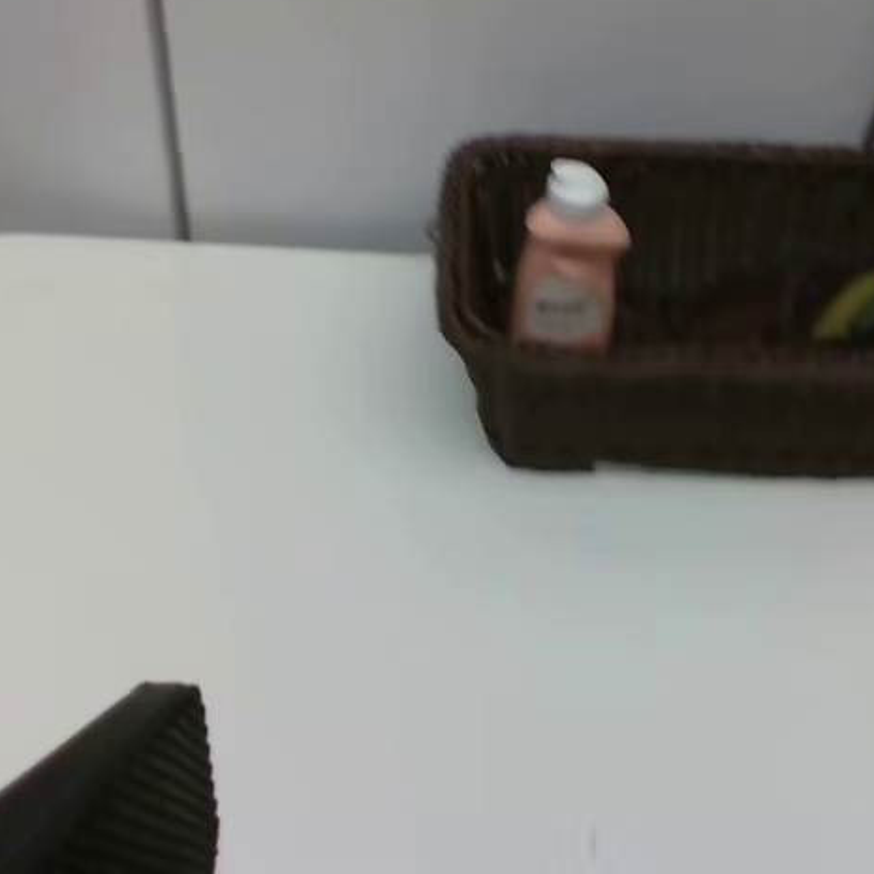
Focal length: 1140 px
Q: Determine the axial distance between the fingertips and the dark basket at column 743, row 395.
[A] 17.0 cm [B] 177.1 cm [C] 37.1 cm [D] 81.0 cm
A: C
Q: How far apart sideways are the gripper tips and the dark basket, and in what direction?
[A] left: 8.7 cm [B] right: 8.7 cm
A: B
